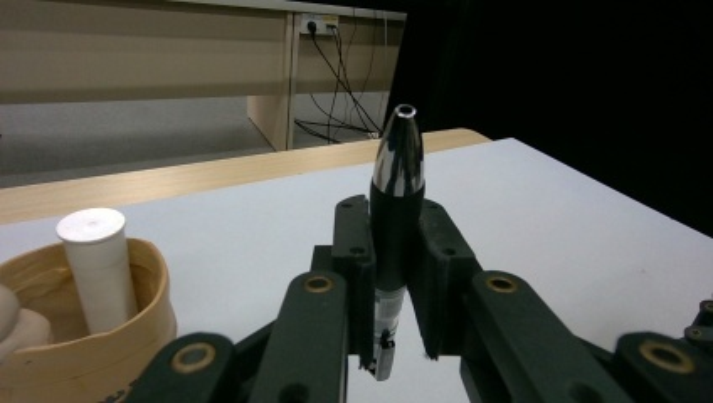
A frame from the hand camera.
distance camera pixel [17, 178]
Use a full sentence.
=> Seen from the camera, pixel [17, 178] lies at a depth of 139.7 centimetres.
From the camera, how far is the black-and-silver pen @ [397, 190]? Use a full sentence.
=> From the lens, the black-and-silver pen @ [397, 190] is about 8.4 centimetres away.
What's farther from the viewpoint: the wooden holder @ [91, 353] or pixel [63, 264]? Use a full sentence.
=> In terms of distance to the camera, between the wooden holder @ [91, 353] and pixel [63, 264] the larger belongs to pixel [63, 264].
